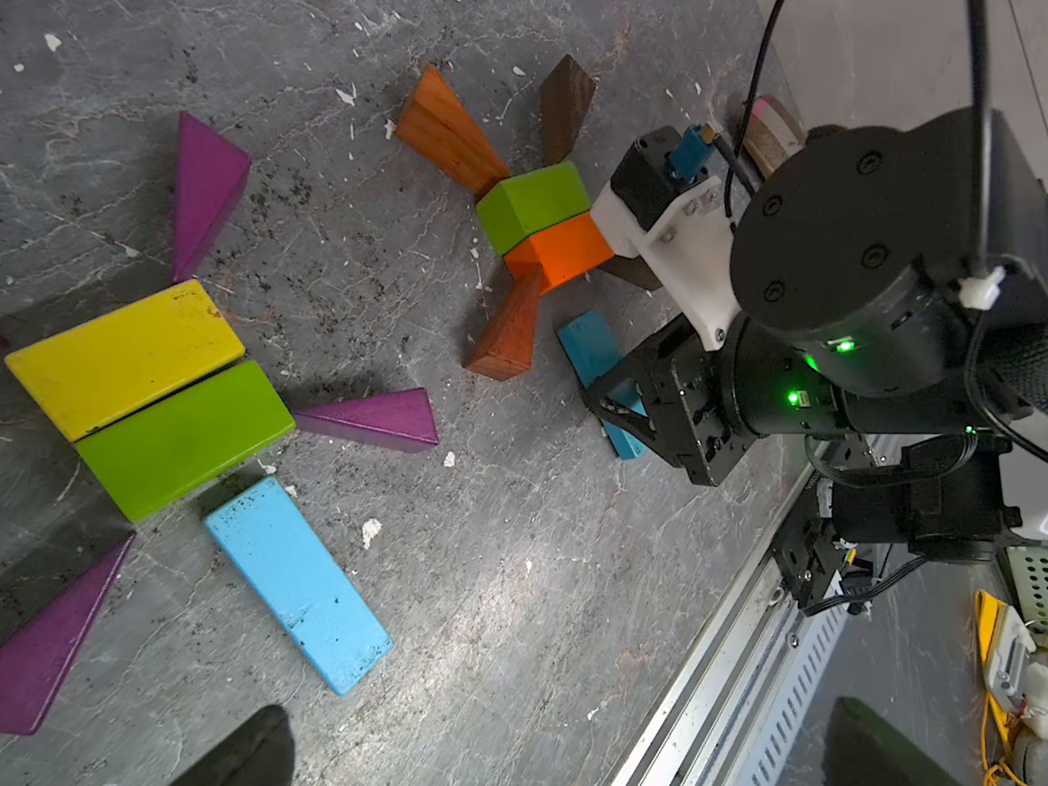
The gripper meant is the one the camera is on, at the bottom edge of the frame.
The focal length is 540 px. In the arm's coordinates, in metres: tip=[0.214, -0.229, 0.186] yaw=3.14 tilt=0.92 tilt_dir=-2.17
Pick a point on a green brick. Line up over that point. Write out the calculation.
Green brick: pixel (168, 447)
Where the gripper would land: (330, 652)
Error right in the picture: about -0.064 m
Error up in the picture: about 0.067 m
Picture right, in the arm's axes = (cos(yaw), sin(yaw)) = (cos(3.14), sin(3.14)) = (-1.000, 0.002)
Picture up, in the arm's axes = (-sin(yaw), cos(yaw)) = (-0.002, -1.000)
Move = error right * picture right + error up * picture up = -0.064 * (-1.000, 0.002) + 0.067 * (-0.002, -1.000) = (0.064, -0.067) m
Target = tip + move = (0.214, -0.229) + (0.064, -0.067) = (0.278, -0.296) m
Length of the move = sqrt(0.064^2 + (-0.067)^2) = 0.093 m
Lined up to begin with (within 0.02 m)? 0.093 >= 0.02, so no
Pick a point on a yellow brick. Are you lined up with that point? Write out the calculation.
Yellow brick: pixel (99, 370)
Where the gripper would land: (330, 652)
Error right in the picture: about -0.086 m
Error up in the picture: about 0.088 m
Picture right, in the arm's axes = (cos(yaw), sin(yaw)) = (cos(3.14), sin(3.14)) = (-1.000, 0.002)
Picture up, in the arm's axes = (-sin(yaw), cos(yaw)) = (-0.002, -1.000)
Move = error right * picture right + error up * picture up = -0.086 * (-1.000, 0.002) + 0.088 * (-0.002, -1.000) = (0.086, -0.088) m
Target = tip + move = (0.214, -0.229) + (0.086, -0.088) = (0.300, -0.317) m
Length of the move = sqrt(0.086^2 + (-0.088)^2) = 0.123 m
Lined up (within 0.02 m)? 0.123 >= 0.02, so no
